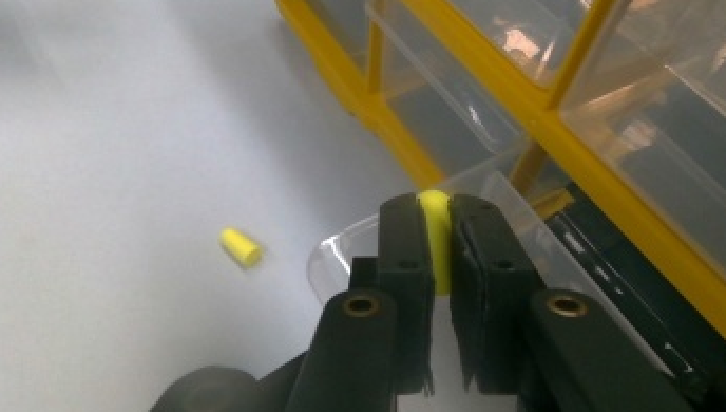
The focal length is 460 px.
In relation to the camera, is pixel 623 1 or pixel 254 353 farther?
pixel 254 353

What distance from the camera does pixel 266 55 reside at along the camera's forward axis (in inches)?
13.71

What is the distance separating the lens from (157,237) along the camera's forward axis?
0.265 m

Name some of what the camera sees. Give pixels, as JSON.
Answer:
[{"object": "small yellow foam earplug", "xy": [433, 229]}]

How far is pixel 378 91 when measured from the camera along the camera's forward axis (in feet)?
0.953

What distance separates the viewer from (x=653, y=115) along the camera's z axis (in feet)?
0.426

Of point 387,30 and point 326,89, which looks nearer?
point 387,30

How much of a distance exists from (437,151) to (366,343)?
0.670ft

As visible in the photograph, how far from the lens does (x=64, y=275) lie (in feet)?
0.827

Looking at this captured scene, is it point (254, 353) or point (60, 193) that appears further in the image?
point (60, 193)

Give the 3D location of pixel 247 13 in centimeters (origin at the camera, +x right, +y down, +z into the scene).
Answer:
(-9.2, -15.5, 37.6)

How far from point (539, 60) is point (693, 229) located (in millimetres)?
75

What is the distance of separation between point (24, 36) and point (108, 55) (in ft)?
0.216

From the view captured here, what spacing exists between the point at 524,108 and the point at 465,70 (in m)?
0.036

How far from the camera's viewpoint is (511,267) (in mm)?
74

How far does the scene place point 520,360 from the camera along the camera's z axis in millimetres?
74

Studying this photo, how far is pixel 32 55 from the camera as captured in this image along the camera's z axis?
0.341 metres

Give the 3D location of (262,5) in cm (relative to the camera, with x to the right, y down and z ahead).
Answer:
(-8.2, -16.5, 38.2)
